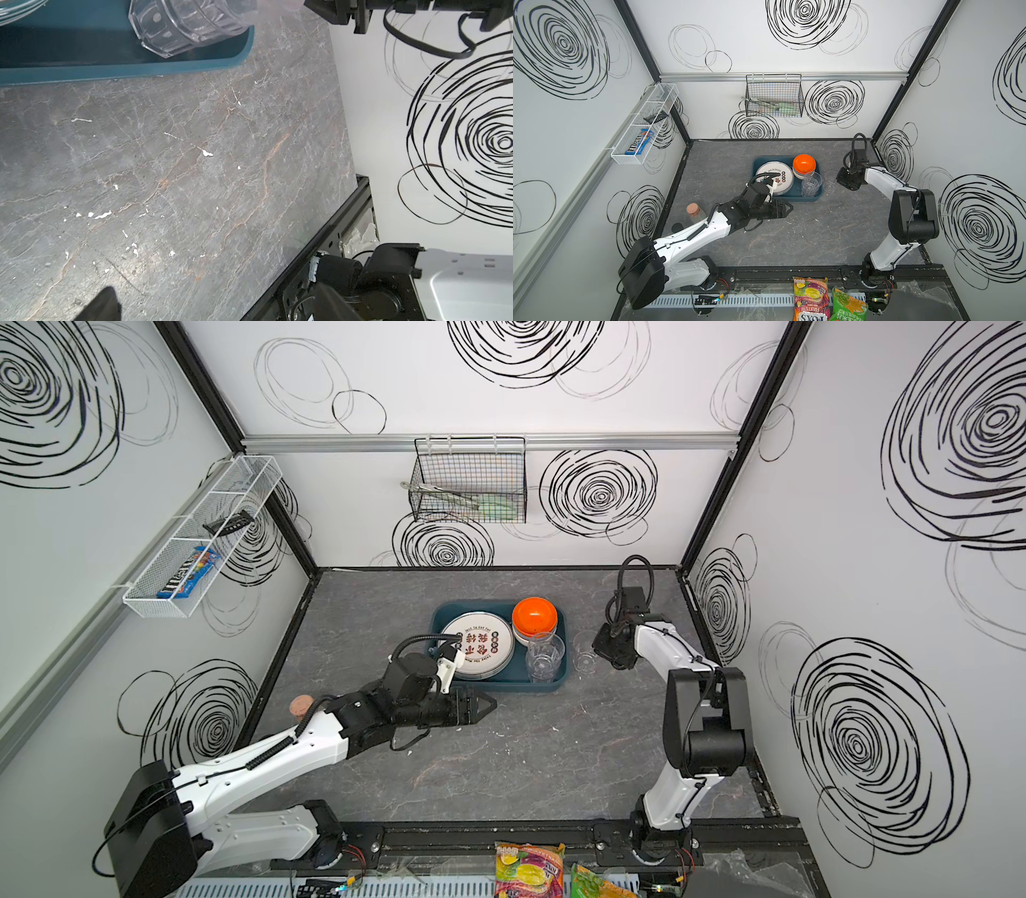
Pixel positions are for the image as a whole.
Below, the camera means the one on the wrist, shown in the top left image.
[request] What's the depth to pixel (30, 282) in millimetres? A rough figure will do. Number only.
[reply] 174
[request] Give me the range from the camera to pixel (238, 96). Use millimetres. A rough figure will do. Number only.
[reply] 354
[request] Give me the range from the camera to pixel (440, 103). Use millimetres. A rough figure will do. Number only.
[reply] 582
[request] How much extra distance from the camera does pixel (362, 285) have compared with pixel (2, 13) in millimetres? A rough figure will do. Number only.
[reply] 265
